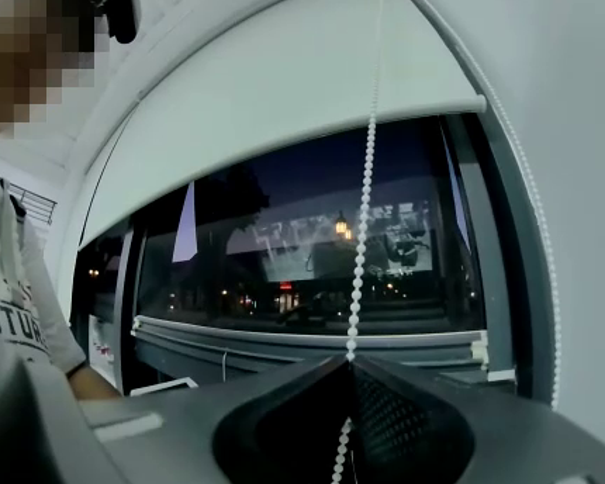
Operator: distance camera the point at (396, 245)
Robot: 27.2 centimetres or so.
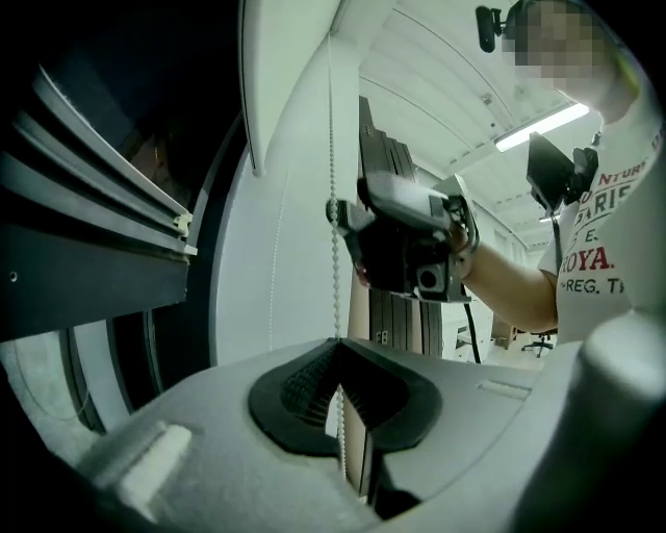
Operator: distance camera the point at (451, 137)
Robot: 135.5 centimetres or so.
